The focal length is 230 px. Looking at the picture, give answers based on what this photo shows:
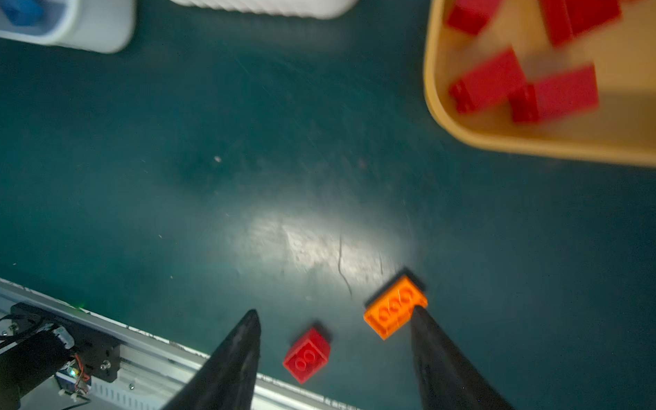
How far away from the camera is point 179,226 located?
298 mm

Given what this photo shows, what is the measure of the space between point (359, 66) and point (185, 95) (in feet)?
0.648

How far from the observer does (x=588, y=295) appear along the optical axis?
23.1 cm

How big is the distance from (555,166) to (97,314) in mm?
605

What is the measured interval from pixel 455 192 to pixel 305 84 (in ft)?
0.598

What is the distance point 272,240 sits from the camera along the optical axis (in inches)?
10.92

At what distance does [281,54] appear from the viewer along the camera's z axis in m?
0.233

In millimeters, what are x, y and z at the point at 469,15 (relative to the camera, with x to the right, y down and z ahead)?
(111, -138, 177)

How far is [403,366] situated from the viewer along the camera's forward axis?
282 mm

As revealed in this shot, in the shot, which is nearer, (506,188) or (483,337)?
(506,188)

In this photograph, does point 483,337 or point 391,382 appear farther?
point 391,382

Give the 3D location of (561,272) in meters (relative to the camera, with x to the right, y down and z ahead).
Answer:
(0.228, 0.061, 0.231)

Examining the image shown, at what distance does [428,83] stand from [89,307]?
52.4 centimetres

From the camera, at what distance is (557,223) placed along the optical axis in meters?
0.222

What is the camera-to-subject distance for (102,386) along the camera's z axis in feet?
1.270

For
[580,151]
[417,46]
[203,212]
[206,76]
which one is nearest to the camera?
[580,151]

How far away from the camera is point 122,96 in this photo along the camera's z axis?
0.275 m
